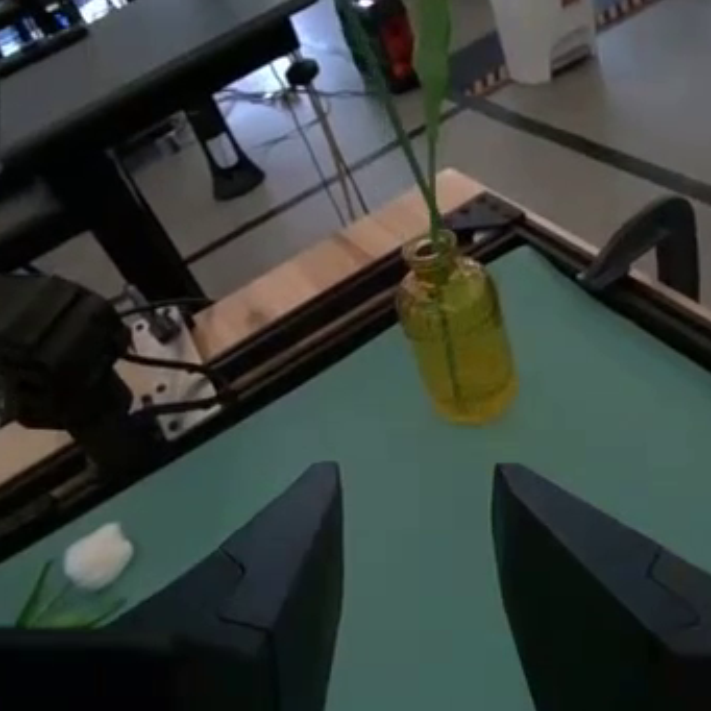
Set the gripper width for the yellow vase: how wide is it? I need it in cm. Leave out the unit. 5.9
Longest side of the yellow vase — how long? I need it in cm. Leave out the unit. 12.7
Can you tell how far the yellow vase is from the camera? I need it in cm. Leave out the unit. 41.1
